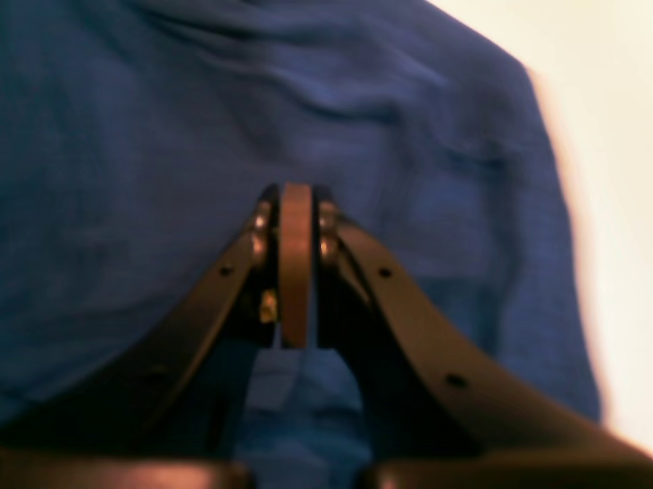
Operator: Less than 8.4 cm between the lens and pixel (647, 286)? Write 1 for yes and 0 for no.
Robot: 0
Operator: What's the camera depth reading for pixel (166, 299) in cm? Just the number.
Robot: 17.5
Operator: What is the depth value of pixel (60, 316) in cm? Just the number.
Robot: 17.3
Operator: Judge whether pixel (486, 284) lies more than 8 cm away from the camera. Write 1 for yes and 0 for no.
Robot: 1
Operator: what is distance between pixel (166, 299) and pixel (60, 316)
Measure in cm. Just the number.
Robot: 5.3
